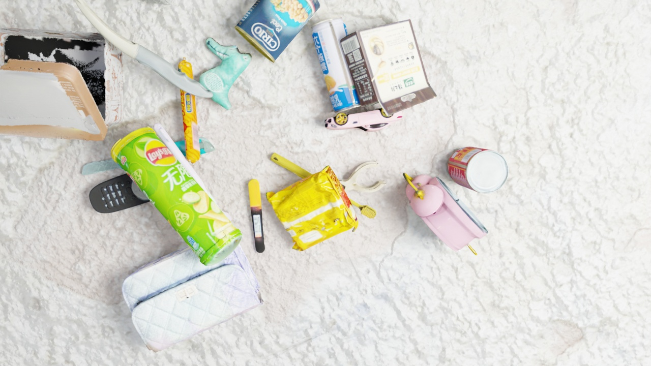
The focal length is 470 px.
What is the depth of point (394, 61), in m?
0.668
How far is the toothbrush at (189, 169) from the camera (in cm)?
72.7
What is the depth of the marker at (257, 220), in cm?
75.6
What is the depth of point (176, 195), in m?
0.640
